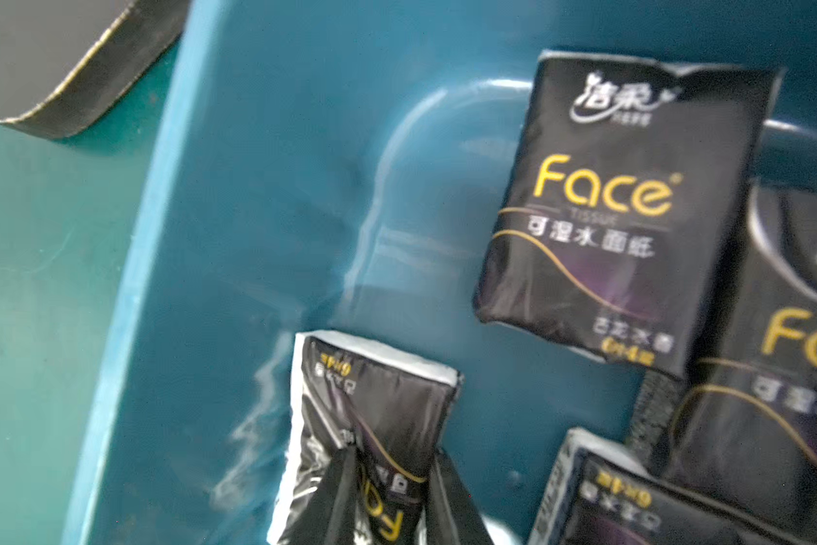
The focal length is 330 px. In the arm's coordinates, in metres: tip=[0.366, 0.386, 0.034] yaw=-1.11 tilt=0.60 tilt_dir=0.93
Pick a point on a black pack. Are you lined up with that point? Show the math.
Black pack: pixel (747, 444)
Spot straight below the gripper: (379, 474)
Gap right in the image: about 0.081 m
Gap up in the image: about 0.019 m
Image right, in the arm's axes = (cos(yaw), sin(yaw)) = (cos(-1.11), sin(-1.11)) = (0.445, -0.896)
Image up, in the arm's axes = (-sin(yaw), cos(yaw)) = (0.896, 0.445)
Move = gap right * image right + gap up * image up = 0.081 * (0.445, -0.896) + 0.019 * (0.896, 0.445) = (0.053, -0.064) m
New position = tip + move = (0.366, 0.386) + (0.053, -0.064) = (0.419, 0.322) m
Distance to move = sqrt(0.053^2 + (-0.064)^2) = 0.083 m
Lined up (within 0.02 m)? 0.083 >= 0.02, so no
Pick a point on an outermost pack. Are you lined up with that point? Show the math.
Outermost pack: pixel (627, 191)
Spot straight below the gripper: (379, 474)
Gap right in the image: about 0.060 m
Gap up in the image: about 0.069 m
Image right, in the arm's axes = (cos(yaw), sin(yaw)) = (cos(-1.11), sin(-1.11)) = (0.445, -0.896)
Image up, in the arm's axes = (-sin(yaw), cos(yaw)) = (0.896, 0.445)
Move = gap right * image right + gap up * image up = 0.060 * (0.445, -0.896) + 0.069 * (0.896, 0.445) = (0.089, -0.023) m
New position = tip + move = (0.366, 0.386) + (0.089, -0.023) = (0.455, 0.363) m
Distance to move = sqrt(0.089^2 + (-0.023)^2) = 0.092 m
Lined up (within 0.02 m)? 0.092 >= 0.02, so no
